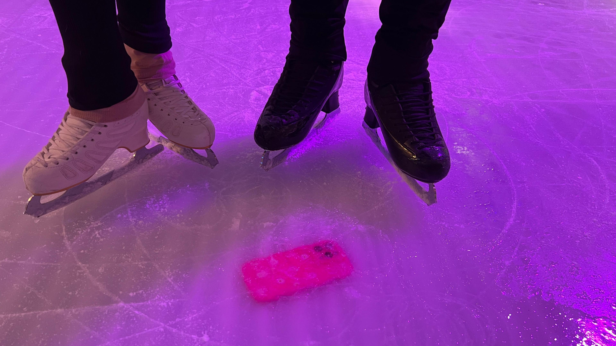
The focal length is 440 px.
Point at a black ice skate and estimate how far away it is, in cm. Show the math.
Location: (408, 133)
Edges: (385, 85), (435, 202)
Size in pixels = √((435 - 385)² + (202 - 85)²) = 127 px
Physical size ≈ 22.0 cm
Depth = focal length · physical size / size in pixels = 440 · 22.0 / 127 = 76.2 cm
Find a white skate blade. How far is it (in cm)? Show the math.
Location: (88, 186)
Edges: (23, 213), (162, 148)
Size in pixels = √((162 - 23)² + (213 - 148)²) = 153 px
Physical size ≈ 25.2 cm
Depth = focal length · physical size / size in pixels = 440 · 25.2 / 153 = 72.5 cm
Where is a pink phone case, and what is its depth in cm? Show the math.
Location: (296, 269)
Edges: (245, 282), (347, 257)
Size in pixels = √((347 - 245)² + (282 - 257)²) = 105 px
Physical size ≈ 15.7 cm
Depth = focal length · physical size / size in pixels = 440 · 15.7 / 105 = 65.8 cm
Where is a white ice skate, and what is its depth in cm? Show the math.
Location: (84, 159)
Edges: (28, 189), (146, 122)
Size in pixels = √((146 - 28)² + (189 - 122)²) = 136 px
Physical size ≈ 21.2 cm
Depth = focal length · physical size / size in pixels = 440 · 21.2 / 136 = 68.6 cm
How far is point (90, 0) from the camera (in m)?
0.583
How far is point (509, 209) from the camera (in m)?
0.759
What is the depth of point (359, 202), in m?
0.767
